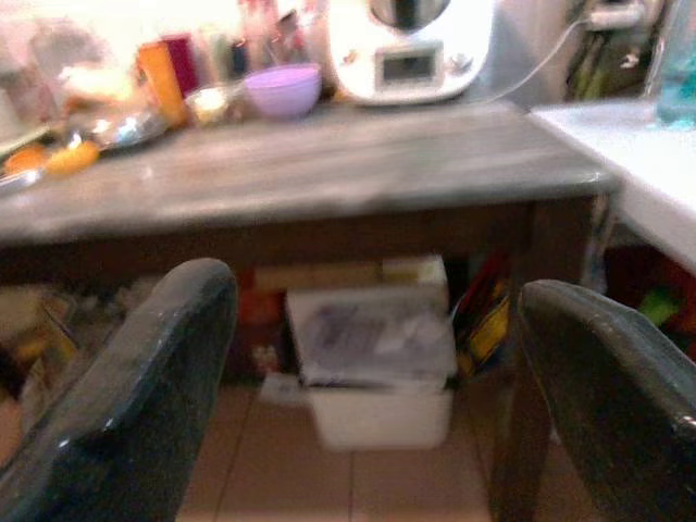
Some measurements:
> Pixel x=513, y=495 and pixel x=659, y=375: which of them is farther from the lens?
pixel x=513, y=495
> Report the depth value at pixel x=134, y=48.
~1.009 m
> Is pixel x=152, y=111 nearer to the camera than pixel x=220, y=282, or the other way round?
pixel x=220, y=282
